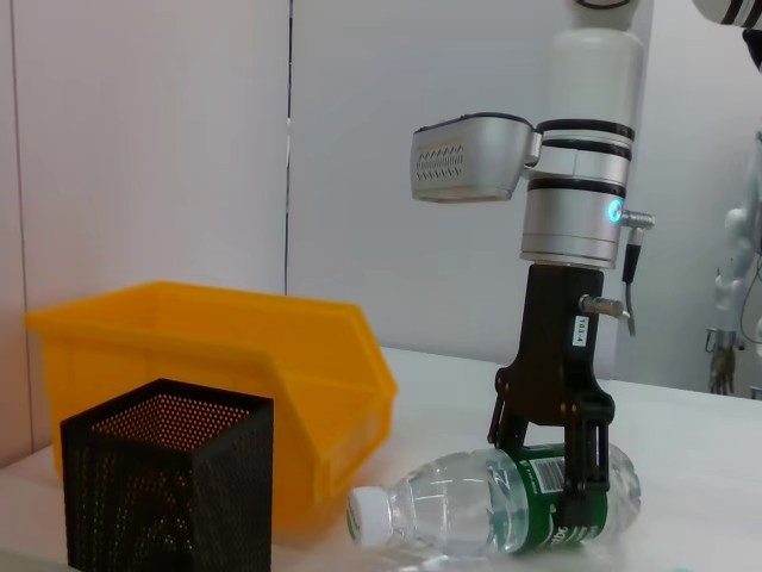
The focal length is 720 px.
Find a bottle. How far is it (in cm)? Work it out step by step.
Position in the image: (482, 503)
Edge pixels: (346, 515), (639, 488)
Span in the image = √((639 − 346)² + (515 − 488)²) = 294 px
True span ≈ 18.5 cm
Depth = focal length × true span / span in the image = 720 × 18.5 / 294 = 45.3 cm
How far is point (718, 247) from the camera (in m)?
2.365
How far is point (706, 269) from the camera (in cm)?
239.1
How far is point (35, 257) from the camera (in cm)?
53.7
